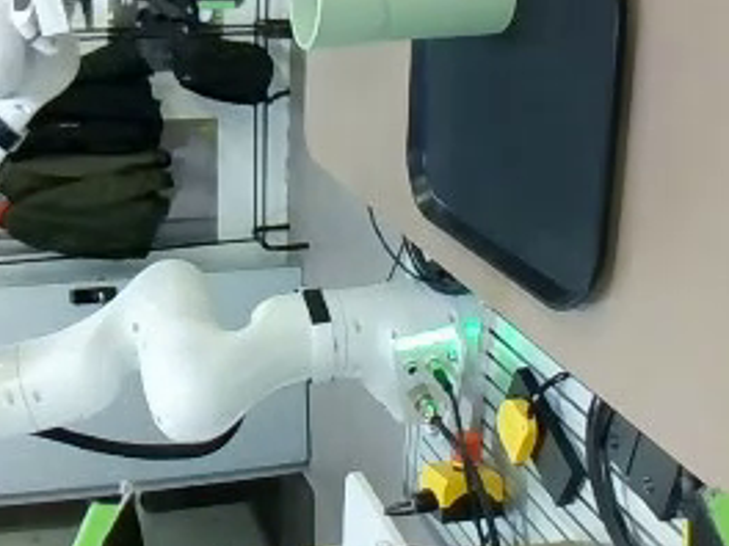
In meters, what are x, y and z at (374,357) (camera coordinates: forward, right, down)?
(1.189, 0.011, 0.101)

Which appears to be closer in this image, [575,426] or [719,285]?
[719,285]

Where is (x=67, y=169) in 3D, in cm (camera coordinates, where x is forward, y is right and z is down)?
(407.9, -125.8, -43.2)

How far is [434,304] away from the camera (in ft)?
3.926

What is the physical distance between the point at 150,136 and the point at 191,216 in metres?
0.493

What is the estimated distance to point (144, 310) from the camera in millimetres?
1130

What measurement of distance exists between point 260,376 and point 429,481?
236mm

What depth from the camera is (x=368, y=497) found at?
4.857 ft

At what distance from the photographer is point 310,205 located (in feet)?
14.253

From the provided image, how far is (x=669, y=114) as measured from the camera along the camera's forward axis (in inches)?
22.22

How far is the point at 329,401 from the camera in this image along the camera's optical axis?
172.35 inches

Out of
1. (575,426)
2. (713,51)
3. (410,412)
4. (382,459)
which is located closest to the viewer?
(713,51)

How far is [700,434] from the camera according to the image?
0.563 m

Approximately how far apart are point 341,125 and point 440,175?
0.318 m

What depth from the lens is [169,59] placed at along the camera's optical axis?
13.506ft

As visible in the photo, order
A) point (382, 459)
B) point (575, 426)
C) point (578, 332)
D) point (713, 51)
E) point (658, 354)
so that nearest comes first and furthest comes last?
point (713, 51) → point (658, 354) → point (578, 332) → point (575, 426) → point (382, 459)

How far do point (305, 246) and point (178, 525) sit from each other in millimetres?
1837

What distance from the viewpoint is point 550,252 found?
716mm

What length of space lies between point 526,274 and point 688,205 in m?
0.195

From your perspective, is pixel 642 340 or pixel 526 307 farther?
pixel 526 307

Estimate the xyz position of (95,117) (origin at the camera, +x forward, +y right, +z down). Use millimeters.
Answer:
(4024, -1126, -645)

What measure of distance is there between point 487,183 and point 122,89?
345.9 centimetres

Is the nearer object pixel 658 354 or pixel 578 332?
pixel 658 354
